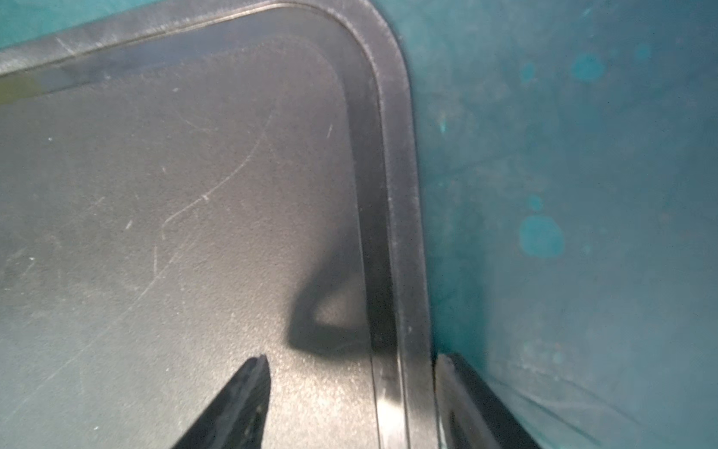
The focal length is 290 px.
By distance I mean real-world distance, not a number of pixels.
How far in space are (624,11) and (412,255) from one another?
0.083 metres

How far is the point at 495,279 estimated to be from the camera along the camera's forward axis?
0.304 ft

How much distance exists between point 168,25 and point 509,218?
0.422 feet

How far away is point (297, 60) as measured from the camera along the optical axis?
0.301 feet

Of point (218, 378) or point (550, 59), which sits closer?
point (550, 59)

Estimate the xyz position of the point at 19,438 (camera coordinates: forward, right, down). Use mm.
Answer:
(128, -160, 94)

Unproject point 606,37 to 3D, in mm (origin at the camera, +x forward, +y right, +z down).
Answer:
(82, 67, -47)

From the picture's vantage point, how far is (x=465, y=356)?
0.096 m

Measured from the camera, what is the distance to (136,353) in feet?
0.371

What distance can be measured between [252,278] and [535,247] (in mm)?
93

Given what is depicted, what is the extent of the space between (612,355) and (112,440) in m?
0.190

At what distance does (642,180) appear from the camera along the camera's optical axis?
0.279 ft

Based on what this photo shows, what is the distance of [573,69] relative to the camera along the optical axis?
8.4cm

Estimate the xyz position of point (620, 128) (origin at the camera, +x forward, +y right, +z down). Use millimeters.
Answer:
(84, 72, -25)

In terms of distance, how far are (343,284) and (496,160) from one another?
5.9 centimetres

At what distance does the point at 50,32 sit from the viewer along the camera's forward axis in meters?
0.104

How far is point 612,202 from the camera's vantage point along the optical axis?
86 mm

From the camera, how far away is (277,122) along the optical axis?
9.5 cm

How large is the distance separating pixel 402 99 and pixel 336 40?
2.7 cm

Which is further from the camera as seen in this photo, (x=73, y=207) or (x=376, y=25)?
(x=73, y=207)
